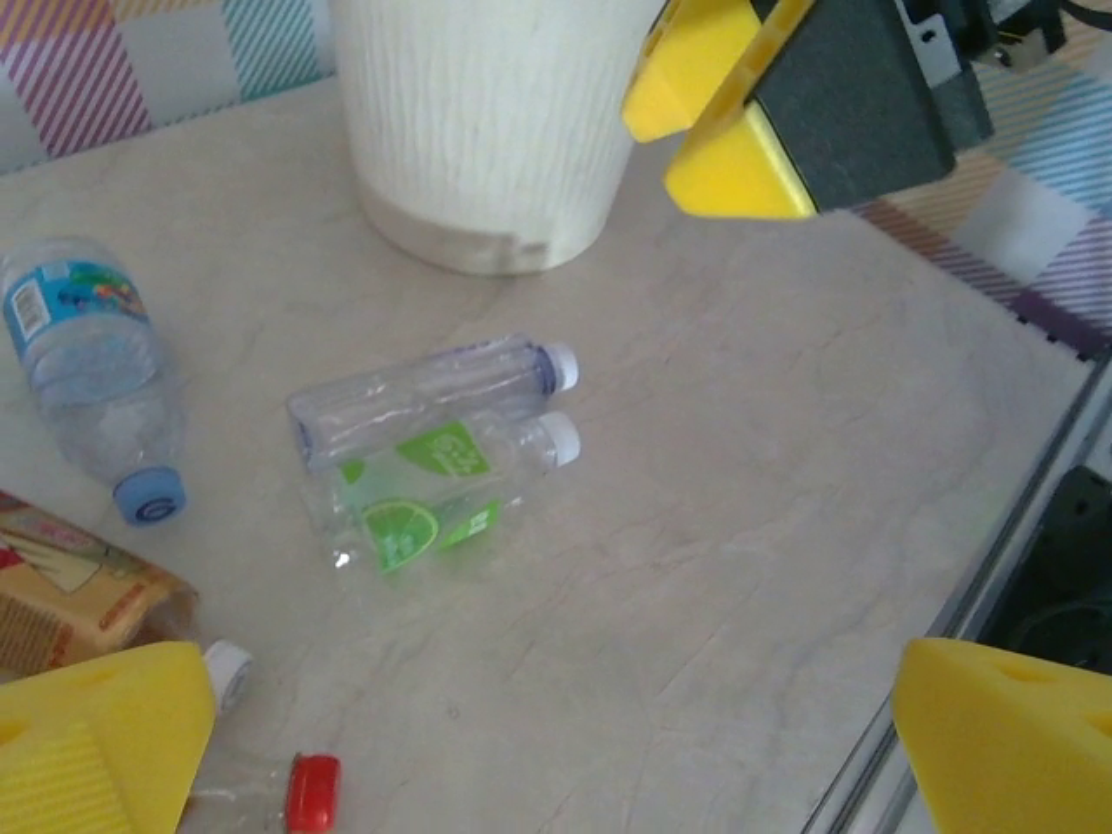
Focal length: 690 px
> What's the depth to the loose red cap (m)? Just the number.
0.283
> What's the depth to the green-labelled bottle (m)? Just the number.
0.354
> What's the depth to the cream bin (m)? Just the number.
0.417
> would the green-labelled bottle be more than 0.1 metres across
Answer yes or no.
no
